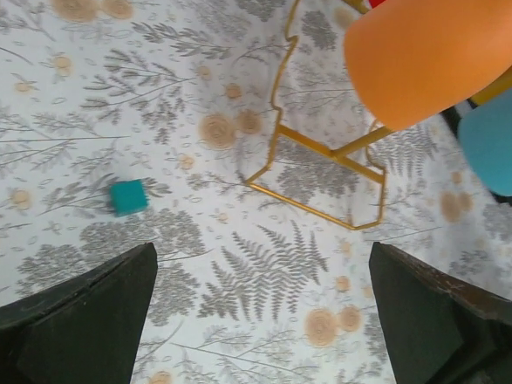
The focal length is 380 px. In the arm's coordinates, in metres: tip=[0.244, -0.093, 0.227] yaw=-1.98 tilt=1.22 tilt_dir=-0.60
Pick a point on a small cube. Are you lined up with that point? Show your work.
Small cube: pixel (128, 197)
Where the gripper would land if it went straight down: (154, 290)
Error right in the picture: about -0.034 m
Error up in the picture: about 0.074 m
Picture right, in the arm's axes = (cos(yaw), sin(yaw)) = (cos(-1.98), sin(-1.98)) = (-0.398, -0.917)
Picture up, in the arm's axes = (-sin(yaw), cos(yaw)) = (0.917, -0.398)
Move = error right * picture right + error up * picture up = -0.034 * (-0.398, -0.917) + 0.074 * (0.917, -0.398) = (0.081, 0.002) m
New position = tip + move = (0.244, -0.093) + (0.081, 0.002) = (0.325, -0.091) m
Distance to move = sqrt(0.081^2 + 0.002^2) = 0.081 m
Lined up (within 0.02 m)? 0.081 >= 0.02, so no
